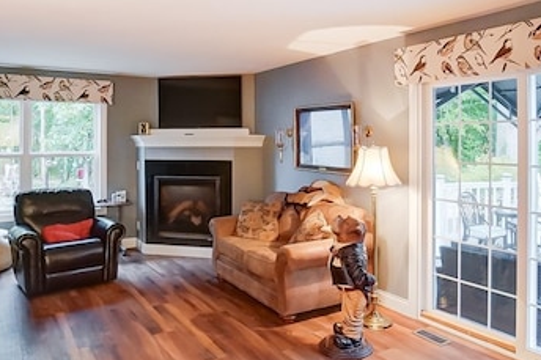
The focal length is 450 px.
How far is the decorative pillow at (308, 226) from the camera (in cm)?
389.8
